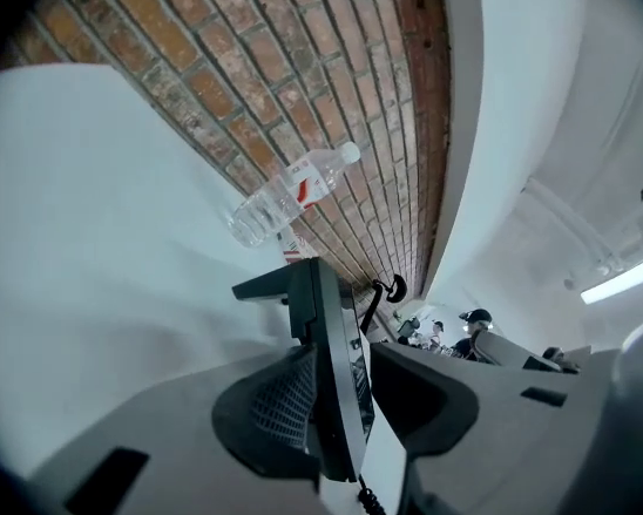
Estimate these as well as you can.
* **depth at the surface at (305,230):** 23 inches
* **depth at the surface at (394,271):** 50 inches
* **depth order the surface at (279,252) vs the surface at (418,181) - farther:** the surface at (418,181)
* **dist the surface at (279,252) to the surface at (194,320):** 11 inches
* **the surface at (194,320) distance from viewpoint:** 5 inches
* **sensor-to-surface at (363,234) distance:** 29 inches
